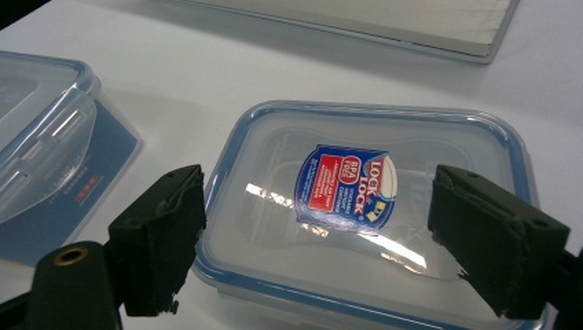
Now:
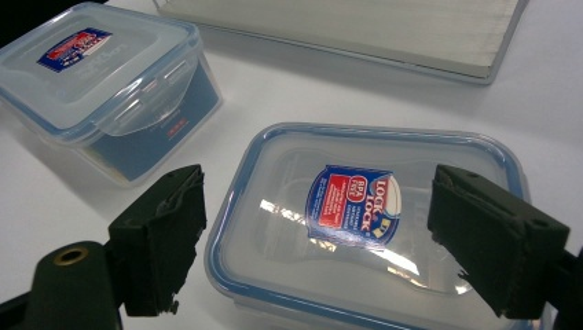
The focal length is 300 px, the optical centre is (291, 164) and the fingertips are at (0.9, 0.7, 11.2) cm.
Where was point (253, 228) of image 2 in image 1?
[239, 213]
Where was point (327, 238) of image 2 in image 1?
[319, 223]
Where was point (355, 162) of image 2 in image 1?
[348, 142]
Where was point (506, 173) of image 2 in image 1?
[509, 153]
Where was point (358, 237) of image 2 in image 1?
[350, 221]
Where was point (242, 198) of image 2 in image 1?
[227, 182]
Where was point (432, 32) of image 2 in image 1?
[430, 8]
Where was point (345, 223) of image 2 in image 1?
[337, 206]
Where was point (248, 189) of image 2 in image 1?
[233, 172]
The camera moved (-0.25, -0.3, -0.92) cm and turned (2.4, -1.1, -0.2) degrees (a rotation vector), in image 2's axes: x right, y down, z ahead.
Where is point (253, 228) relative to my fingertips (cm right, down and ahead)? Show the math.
In image 1: (239, 213)
Lens distortion: small
Without the rotation = (239, 213) rotated by (-2.4, 1.1, 0.2) degrees = (244, 226)
Shift in x = 244 - 253 = -9 px, too small to triangulate
Estimated depth ≈ 13.0 cm
Right of the camera = (x - centre x) · depth / focal length = (253 - 291) · 13.0 / 300 = -1.6 cm
Down from the camera = (y - centre y) · depth / focal length = (228 - 164) · 13.0 / 300 = 2.8 cm
Offset = (right, down, depth) - fingertips = (-1.6, 2.8, 13.0) - (0.9, 0.7, 11.2) = (-2.5, 2.1, 1.8) cm
Would the fingertips close on that exact spot? no
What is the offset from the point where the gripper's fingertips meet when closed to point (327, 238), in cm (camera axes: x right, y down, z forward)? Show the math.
In image 1: (319, 223)
Lens distortion: small
Without the rotation = (319, 223) rotated by (-2.4, 1.1, 0.2) degrees = (325, 236)
Shift in x = 325 - 327 = -2 px, too small to triangulate
Estimated depth ≈ 12.0 cm
Right of the camera = (x - centre x) · depth / focal length = (327 - 291) · 12.0 / 300 = 1.4 cm
Down from the camera = (y - centre y) · depth / focal length = (238 - 164) · 12.0 / 300 = 3.0 cm
Offset = (right, down, depth) - fingertips = (1.4, 3.0, 12.0) - (0.9, 0.7, 11.2) = (0.5, 2.3, 0.8) cm
Would the fingertips close on that exact spot? no
